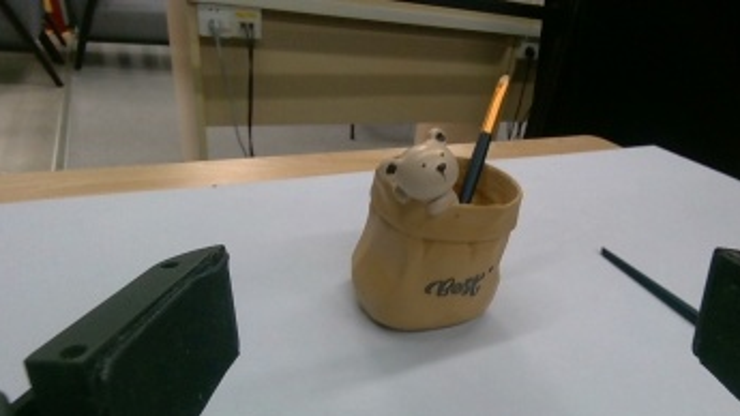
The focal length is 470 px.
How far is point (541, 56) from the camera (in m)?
1.53
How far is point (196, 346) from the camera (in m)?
0.08
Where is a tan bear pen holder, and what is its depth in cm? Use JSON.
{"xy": [430, 247], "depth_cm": 22.4}
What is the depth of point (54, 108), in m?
2.35
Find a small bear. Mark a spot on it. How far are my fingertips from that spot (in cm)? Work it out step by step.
Where the fingertips would meet: pixel (457, 265), depth ~ 11.2 cm
Small bear: pixel (421, 172), depth ~ 19.9 cm
Ahead = object depth - fingertip depth = 19.9 - 11.2 = 8.7 cm
Right of the fingertips ~ -0.8 cm
Down from the fingertips ~ -3.8 cm
Distance = sqrt(ahead**2 + right**2 + down**2) = sqrt(8.7**2 + (-0.8)**2 + (-3.8)**2) = 9.5 cm
